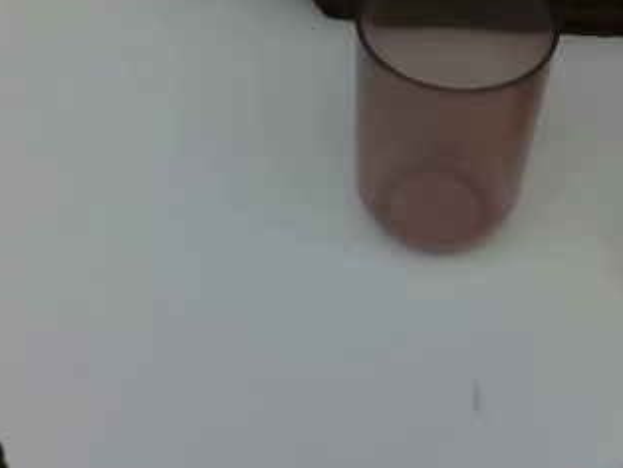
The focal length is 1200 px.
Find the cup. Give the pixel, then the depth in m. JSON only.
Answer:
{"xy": [449, 104], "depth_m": 0.380}

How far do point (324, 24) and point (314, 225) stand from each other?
0.375 feet

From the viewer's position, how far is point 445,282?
1.470 ft

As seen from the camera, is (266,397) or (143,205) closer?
(266,397)

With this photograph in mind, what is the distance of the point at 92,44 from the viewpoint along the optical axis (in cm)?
52.7

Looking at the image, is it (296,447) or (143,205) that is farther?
(143,205)

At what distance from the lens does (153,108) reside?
503 millimetres

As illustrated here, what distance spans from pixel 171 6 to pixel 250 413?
0.693 ft

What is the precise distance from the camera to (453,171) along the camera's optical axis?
41.0 cm

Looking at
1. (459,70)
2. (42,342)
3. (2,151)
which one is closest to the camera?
(459,70)

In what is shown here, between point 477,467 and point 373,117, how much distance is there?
12.2 cm

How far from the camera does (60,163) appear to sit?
0.485 meters

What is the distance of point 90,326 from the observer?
437mm

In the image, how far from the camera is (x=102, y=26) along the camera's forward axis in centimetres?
53.4

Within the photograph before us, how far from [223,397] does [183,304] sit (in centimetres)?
4.2

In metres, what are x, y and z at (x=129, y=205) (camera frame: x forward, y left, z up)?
(0.471, 0.071, 0.011)

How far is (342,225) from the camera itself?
0.465 meters

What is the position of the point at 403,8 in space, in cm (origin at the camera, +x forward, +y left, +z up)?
(39.8, -3.1, 7.5)
